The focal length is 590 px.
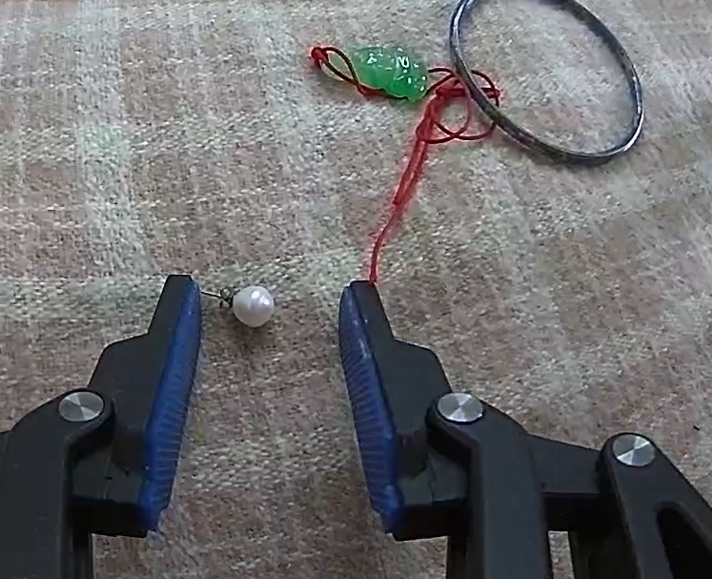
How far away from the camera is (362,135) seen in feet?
0.476

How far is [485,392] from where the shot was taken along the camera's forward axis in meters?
0.133

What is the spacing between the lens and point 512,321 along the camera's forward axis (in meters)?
0.139

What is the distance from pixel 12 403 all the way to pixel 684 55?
0.241m

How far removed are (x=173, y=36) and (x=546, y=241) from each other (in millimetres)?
114

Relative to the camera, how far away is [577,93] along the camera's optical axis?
0.545 feet

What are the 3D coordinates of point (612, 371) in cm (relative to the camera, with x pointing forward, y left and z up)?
(14.2, -6.6, -2.4)

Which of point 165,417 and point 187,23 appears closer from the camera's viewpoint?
point 165,417

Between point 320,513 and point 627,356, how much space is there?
0.281ft

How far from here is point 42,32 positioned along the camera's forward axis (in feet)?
0.431

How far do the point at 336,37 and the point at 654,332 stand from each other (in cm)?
12.2

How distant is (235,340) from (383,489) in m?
0.058

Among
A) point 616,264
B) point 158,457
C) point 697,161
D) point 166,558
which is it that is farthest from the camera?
point 697,161

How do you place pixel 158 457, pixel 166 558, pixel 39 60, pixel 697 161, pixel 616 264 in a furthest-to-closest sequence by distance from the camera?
pixel 697 161 > pixel 616 264 > pixel 39 60 > pixel 166 558 > pixel 158 457

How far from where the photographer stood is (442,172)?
0.147m

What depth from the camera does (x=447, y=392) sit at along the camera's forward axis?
0.089m

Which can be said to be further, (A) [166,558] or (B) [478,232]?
(B) [478,232]

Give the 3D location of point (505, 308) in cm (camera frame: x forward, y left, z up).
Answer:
(14.0, -3.6, -0.6)

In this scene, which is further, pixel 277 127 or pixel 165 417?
pixel 277 127

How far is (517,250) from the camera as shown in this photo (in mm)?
145

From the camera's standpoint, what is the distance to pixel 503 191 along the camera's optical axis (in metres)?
0.149

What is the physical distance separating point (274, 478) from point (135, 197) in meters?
0.069

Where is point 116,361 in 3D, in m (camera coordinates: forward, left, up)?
(0.086, 0.036, -0.013)
